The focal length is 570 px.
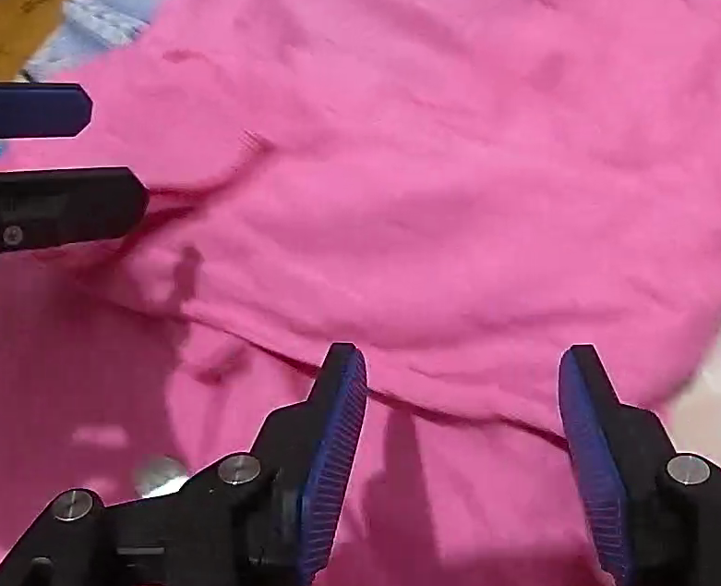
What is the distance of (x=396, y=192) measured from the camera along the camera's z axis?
0.510 feet

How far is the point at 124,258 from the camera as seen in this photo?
0.17 meters

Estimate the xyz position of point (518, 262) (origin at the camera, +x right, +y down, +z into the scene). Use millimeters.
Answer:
(41, -8, 144)

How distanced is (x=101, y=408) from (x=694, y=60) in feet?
0.75

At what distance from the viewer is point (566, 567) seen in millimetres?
122

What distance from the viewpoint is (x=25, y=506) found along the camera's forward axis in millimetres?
147

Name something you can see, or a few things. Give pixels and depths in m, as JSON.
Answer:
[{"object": "garment", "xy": [457, 129], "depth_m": 0.164}]

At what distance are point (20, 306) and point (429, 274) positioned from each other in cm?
14.7

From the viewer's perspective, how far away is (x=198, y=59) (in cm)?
21.7

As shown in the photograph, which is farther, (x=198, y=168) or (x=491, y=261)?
(x=198, y=168)

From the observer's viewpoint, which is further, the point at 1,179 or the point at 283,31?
the point at 283,31

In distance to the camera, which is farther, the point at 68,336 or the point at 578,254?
the point at 68,336

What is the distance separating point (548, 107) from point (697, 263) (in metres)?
0.07

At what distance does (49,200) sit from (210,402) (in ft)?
0.24

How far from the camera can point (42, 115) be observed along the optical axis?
165mm

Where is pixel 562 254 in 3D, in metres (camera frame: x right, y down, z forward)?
(0.053, -0.010, 0.142)

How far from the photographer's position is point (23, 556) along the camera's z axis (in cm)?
6.5

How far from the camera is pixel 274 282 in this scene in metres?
0.16
